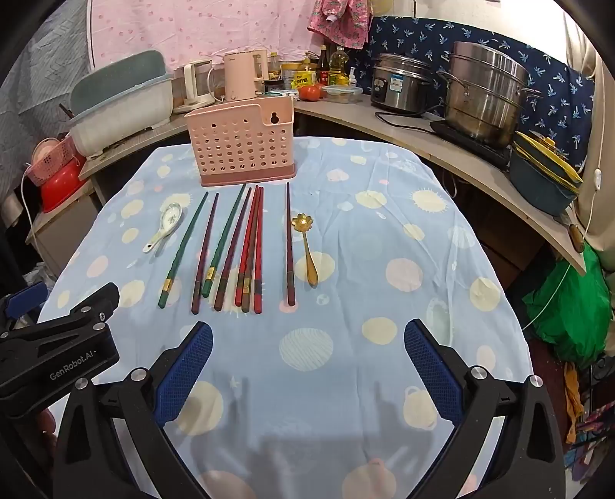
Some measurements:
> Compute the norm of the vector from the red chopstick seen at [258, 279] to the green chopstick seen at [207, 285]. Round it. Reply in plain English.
It comes to 6 cm.
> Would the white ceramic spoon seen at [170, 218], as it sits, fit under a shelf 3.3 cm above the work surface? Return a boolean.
true
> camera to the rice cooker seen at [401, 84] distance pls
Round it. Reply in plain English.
Somewhere near 68 cm.
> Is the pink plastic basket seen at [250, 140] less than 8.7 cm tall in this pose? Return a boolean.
false
